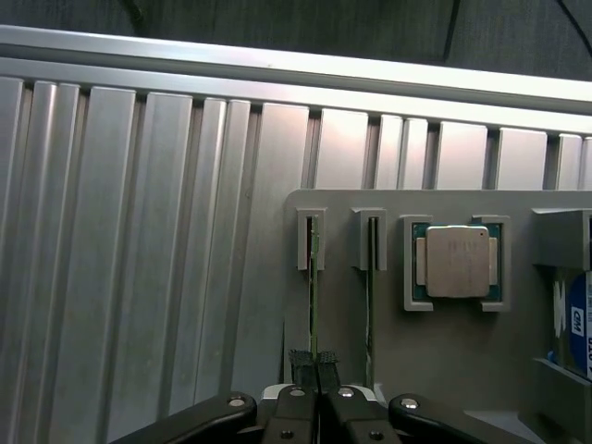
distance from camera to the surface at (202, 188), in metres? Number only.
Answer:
0.245
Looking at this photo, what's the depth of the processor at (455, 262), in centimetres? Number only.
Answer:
21.9
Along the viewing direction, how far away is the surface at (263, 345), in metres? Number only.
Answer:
0.239
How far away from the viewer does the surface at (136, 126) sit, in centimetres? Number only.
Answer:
24.9
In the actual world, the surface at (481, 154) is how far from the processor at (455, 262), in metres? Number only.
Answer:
0.078
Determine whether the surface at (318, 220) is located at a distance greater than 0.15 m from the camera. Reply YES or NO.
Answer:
YES
